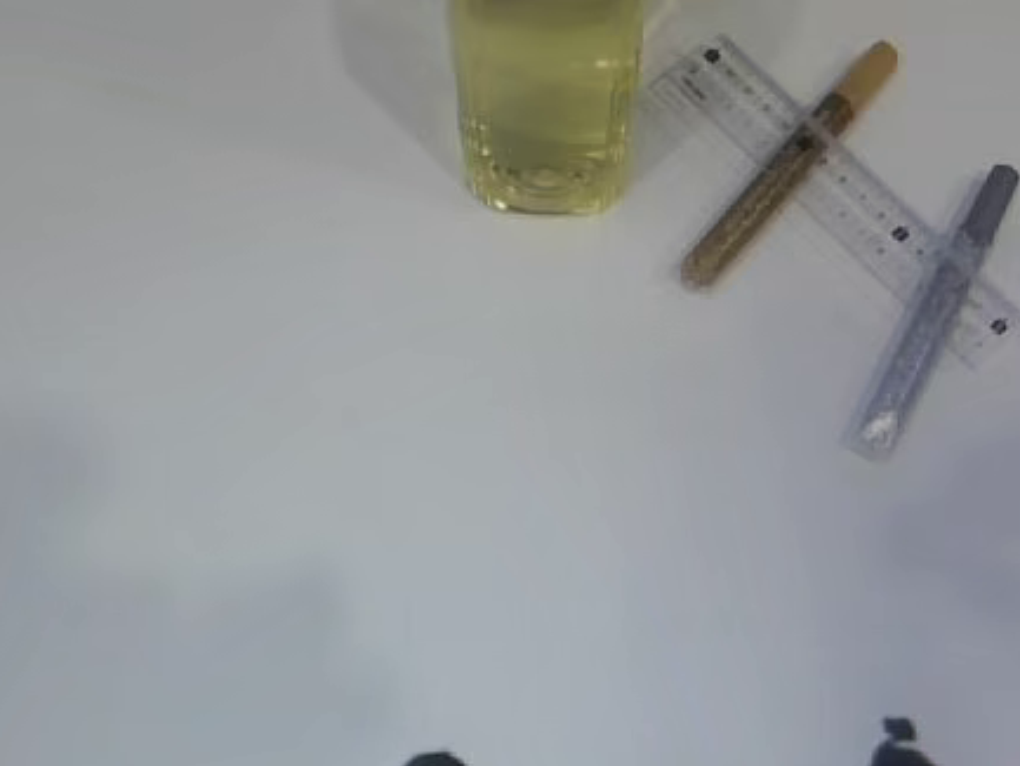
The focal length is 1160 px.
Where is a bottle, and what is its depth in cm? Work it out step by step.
Location: (545, 67)
Endpoints: (460, 106), (630, 106)
Apparent span = 630 − 460 = 170 px
True span ≈ 5.6 cm
Distance from the camera = focal length × true span ÷ apparent span = 1160 × 5.6 ÷ 170 = 38.2 cm
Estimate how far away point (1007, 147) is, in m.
0.460
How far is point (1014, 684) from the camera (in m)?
0.401
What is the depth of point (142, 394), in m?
0.402
